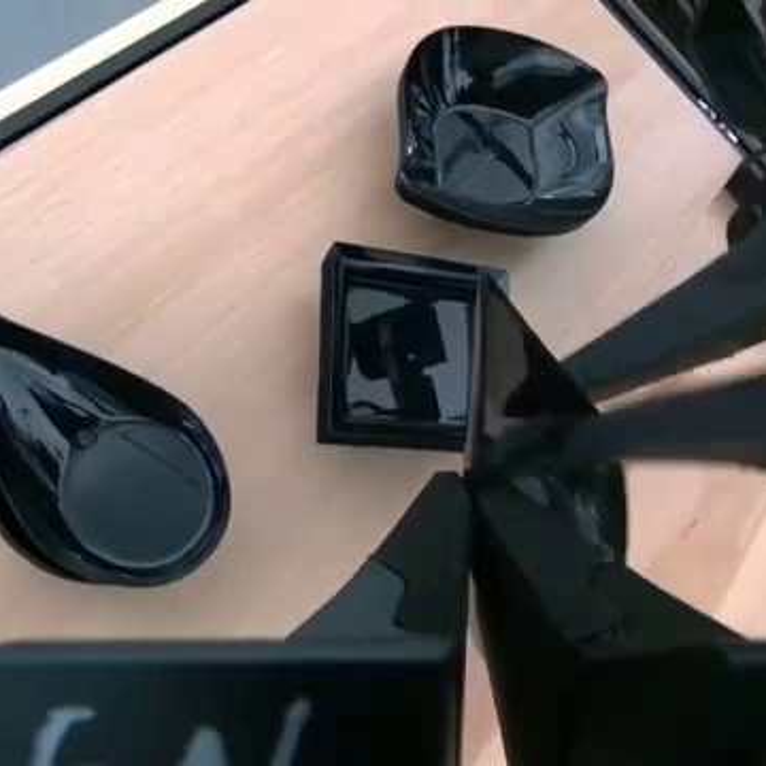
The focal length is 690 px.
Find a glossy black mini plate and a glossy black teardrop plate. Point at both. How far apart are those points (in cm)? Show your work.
Glossy black mini plate: at (396, 296), depth: about 23.0 cm
Glossy black teardrop plate: at (94, 460), depth: about 18.5 cm
Offset across the image: about 9.5 cm
Depth offset = 23.0 - 18.5 = 4.5 cm
Straight-line distance = sqrt(offset across the image^2 + depth offset^2) = sqrt(9.5^2 + 4.5^2) = 10.5 cm
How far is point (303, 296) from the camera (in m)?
0.238
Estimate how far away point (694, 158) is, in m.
0.333
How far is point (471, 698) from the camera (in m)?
0.270
